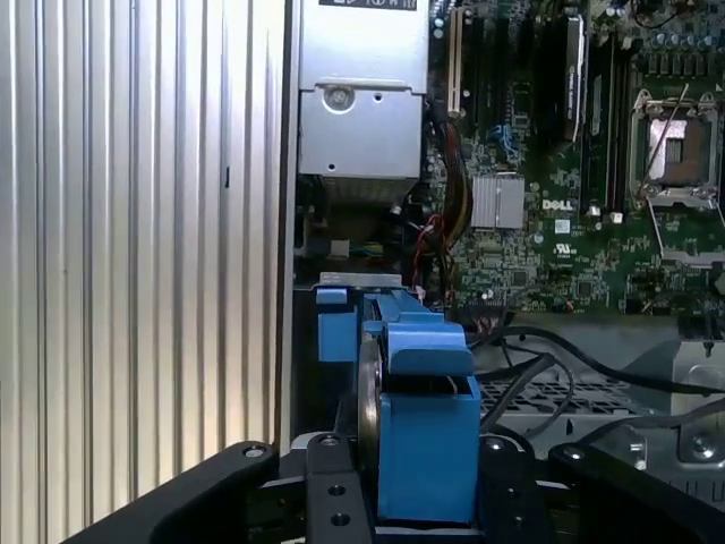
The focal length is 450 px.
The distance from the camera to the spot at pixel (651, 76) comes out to 382 mm.
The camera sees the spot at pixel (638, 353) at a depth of 404 mm.
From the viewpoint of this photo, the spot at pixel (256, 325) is 400 mm away.
